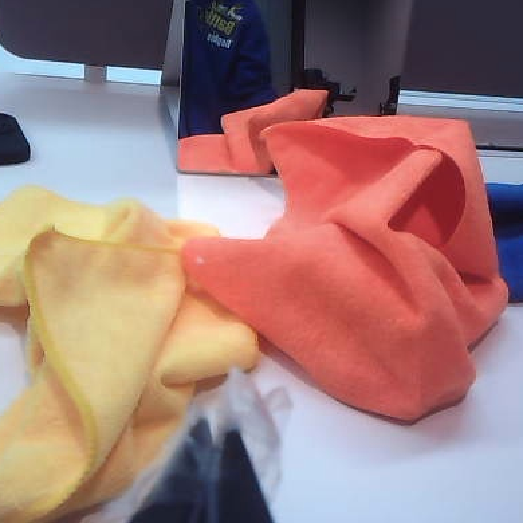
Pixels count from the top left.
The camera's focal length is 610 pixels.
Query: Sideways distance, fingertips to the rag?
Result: right: 5.8 cm
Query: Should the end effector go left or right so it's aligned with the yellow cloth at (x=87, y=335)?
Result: left
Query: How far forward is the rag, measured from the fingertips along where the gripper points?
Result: 20.5 cm
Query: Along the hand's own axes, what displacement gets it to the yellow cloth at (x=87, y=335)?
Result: left: 7.7 cm, down: 10.9 cm, forward: 14.9 cm
